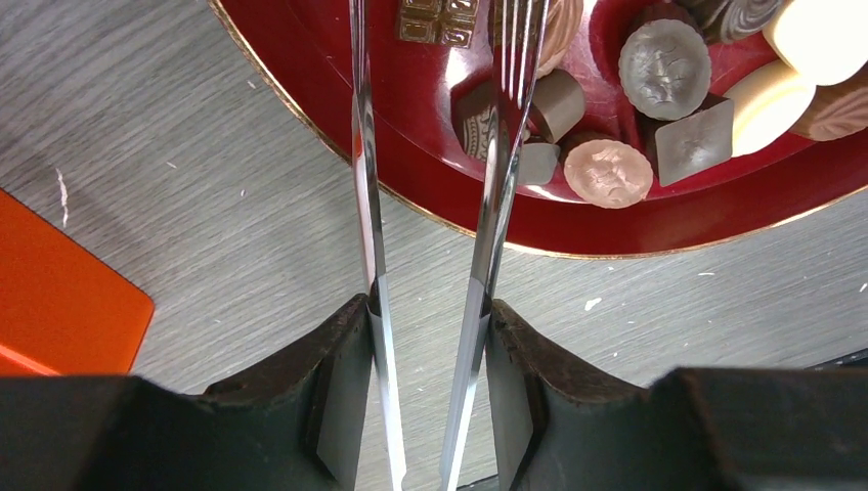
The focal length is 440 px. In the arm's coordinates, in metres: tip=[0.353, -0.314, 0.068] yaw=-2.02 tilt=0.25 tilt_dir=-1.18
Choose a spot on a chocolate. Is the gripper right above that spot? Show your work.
Chocolate: at (435, 20)
Where the gripper would land: (408, 218)
Gap right in the picture ≈ 0.009 m
Gap up in the picture ≈ 0.079 m
Picture right, in the arm's axes = (cos(yaw), sin(yaw)) = (cos(-2.02), sin(-2.02)) = (-0.434, -0.901)
Picture up, in the arm's axes = (-sin(yaw), cos(yaw)) = (0.901, -0.434)
Move = gap right * picture right + gap up * picture up = 0.009 * (-0.434, -0.901) + 0.079 * (0.901, -0.434) = (0.067, -0.042) m
Goal = tip + move = (0.353, -0.314) + (0.067, -0.042) = (0.420, -0.356) m
Distance to move = sqrt(0.067^2 + (-0.042)^2) = 0.079 m
Lined up (within 0.02 m)? 0.079 >= 0.02, so no
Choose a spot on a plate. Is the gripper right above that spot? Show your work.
Plate: at (776, 184)
Where the gripper would land: (408, 218)
Gap right in the picture ≈ 0.155 m
Gap up in the picture ≈ 0.010 m
Picture right, in the arm's axes = (cos(yaw), sin(yaw)) = (cos(-2.02), sin(-2.02)) = (-0.434, -0.901)
Picture up, in the arm's axes = (-sin(yaw), cos(yaw)) = (0.901, -0.434)
Move = gap right * picture right + gap up * picture up = 0.155 * (-0.434, -0.901) + 0.010 * (0.901, -0.434) = (-0.058, -0.144) m
Goal = tip + move = (0.353, -0.314) + (-0.058, -0.144) = (0.295, -0.458) m
Distance to move = sqrt((-0.058)^2 + (-0.144)^2) = 0.155 m
Lined up (within 0.02 m)? 0.155 >= 0.02, so no
